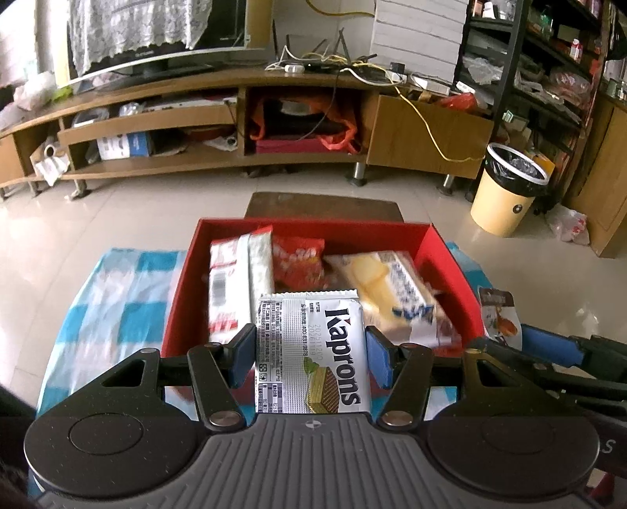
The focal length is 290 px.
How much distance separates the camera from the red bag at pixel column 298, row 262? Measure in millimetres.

282

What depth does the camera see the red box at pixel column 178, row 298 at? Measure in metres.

0.228

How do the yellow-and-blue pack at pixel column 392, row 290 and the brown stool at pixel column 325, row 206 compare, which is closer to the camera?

yellow-and-blue pack

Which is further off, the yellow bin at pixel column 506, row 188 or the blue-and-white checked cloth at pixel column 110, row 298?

yellow bin

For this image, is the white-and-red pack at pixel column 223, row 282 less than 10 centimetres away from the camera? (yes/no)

no

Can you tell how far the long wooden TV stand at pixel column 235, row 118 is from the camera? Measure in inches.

29.1

